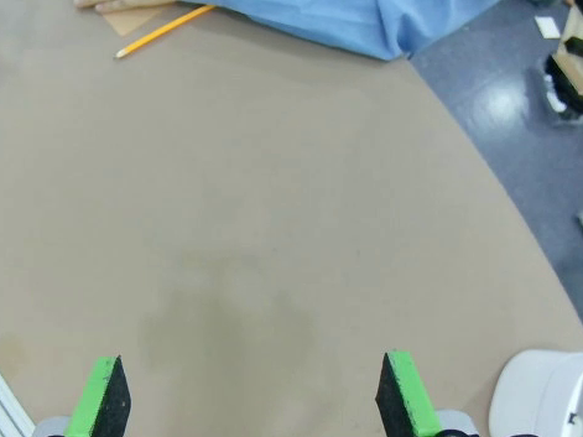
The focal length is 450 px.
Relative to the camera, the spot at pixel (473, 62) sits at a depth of 161.3cm.
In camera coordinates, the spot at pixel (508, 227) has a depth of 51.3cm.
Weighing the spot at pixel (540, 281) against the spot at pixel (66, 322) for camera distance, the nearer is the spot at pixel (66, 322).
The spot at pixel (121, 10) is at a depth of 48.1cm.
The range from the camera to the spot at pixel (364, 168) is 49.4cm.
